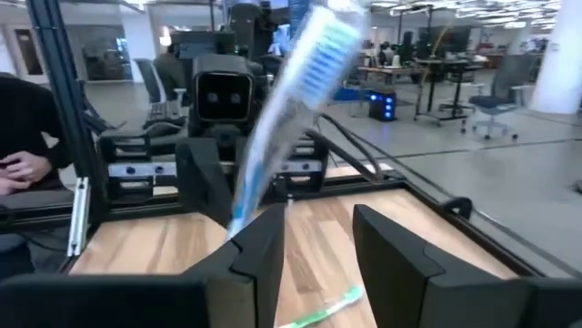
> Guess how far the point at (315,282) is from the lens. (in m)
Around 0.47 metres
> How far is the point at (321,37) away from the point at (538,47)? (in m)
Around 6.69 metres
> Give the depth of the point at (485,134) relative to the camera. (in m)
Around 4.29 metres
